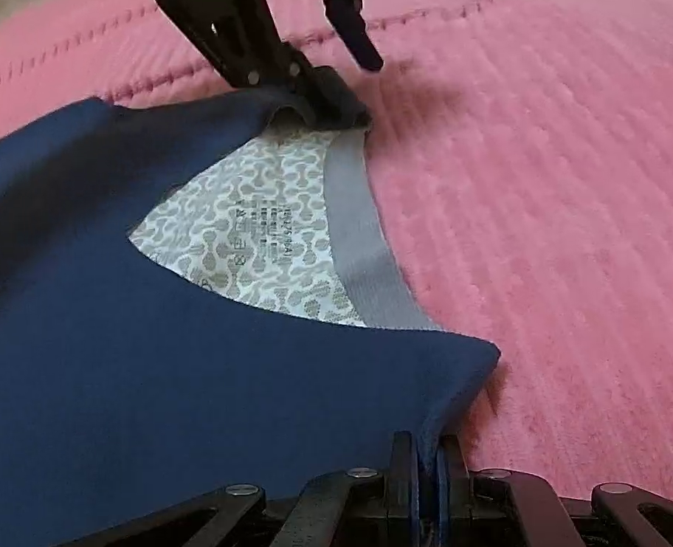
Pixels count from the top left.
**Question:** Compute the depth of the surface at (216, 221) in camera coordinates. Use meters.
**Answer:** 0.240 meters

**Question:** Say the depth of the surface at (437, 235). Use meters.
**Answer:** 0.213 meters

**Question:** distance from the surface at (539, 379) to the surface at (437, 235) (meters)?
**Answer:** 0.076 meters

